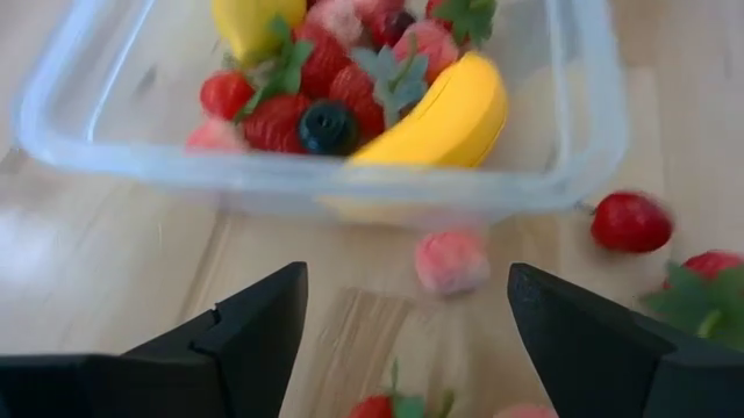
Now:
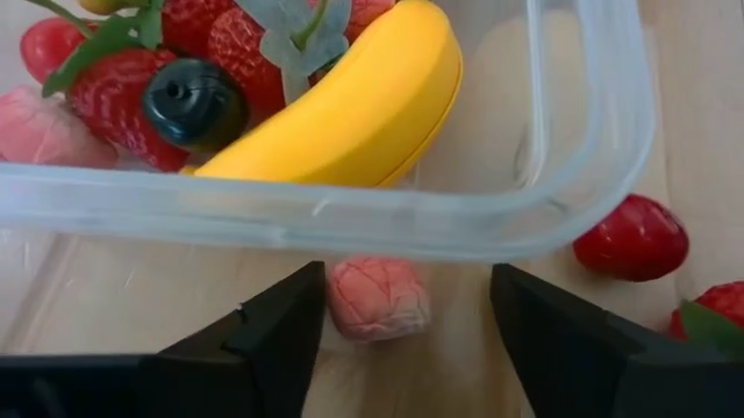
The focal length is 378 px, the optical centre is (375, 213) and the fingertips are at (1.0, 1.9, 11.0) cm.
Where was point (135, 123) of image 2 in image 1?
[283, 142]
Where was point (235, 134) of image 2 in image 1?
[353, 149]
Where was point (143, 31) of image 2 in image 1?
[286, 81]
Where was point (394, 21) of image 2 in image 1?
[462, 74]
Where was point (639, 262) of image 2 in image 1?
[638, 240]
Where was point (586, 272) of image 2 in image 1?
[602, 248]
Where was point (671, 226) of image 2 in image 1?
[659, 214]
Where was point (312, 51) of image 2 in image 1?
[398, 93]
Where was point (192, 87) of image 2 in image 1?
[332, 118]
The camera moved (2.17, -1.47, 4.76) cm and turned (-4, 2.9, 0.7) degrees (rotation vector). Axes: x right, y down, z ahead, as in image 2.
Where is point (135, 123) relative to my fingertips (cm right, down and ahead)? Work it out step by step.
In image 1: (283, 142)
Lens distortion: small
With the camera's turn undone = (283, 142) rotated by (4, -2.9, -0.7) degrees = (260, 114)
Parallax in x = 260 - 135 = 125 px
Pixels from centre = 260 - 375 = -115 px
Depth = (focal length · move right - pixels from centre · move ahead) / parallax = (378 · 2.17 - (-115) · 4.76) / 125 = (820.26 - (-547.4)) / 125 = 1367.66 / 125 = 10.9 cm
Right of the camera = (x - centre x) · depth / focal length = (135 - 375) · 10.9 / 378 = -6.9 cm
Down from the camera = (y - centre y) · depth / focal length = (123 - 213) · 10.9 / 378 = -2.6 cm
From the fingertips = (right, down, depth) - fingertips = (-6.9, -2.6, 10.9) - (1.0, 1.9, 11.0) = (-7.9, -4.5, -0.1) cm
Between the fingers? no
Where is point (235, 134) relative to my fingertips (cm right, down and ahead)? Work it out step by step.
In image 1: (353, 149)
Lens distortion: small
With the camera's turn undone = (353, 149) rotated by (4, -2.9, -0.7) degrees = (332, 122)
Parallax in x = 332 - 235 = 97 px
Pixels from centre = 332 - 375 = -43 px
Depth = (focal length · move right - pixels from centre · move ahead) / parallax = (378 · 2.17 - (-43) · 4.76) / 97 = (820.26 - (-204.68)) / 97 = 1024.94 / 97 = 10.6 cm
Right of the camera = (x - centre x) · depth / focal length = (235 - 375) · 10.6 / 378 = -3.9 cm
Down from the camera = (y - centre y) · depth / focal length = (134 - 213) · 10.6 / 378 = -2.2 cm
From the fingertips = (right, down, depth) - fingertips = (-3.9, -2.2, 10.6) - (1.0, 1.9, 11.0) = (-4.9, -4.1, -0.4) cm
Between the fingers? no
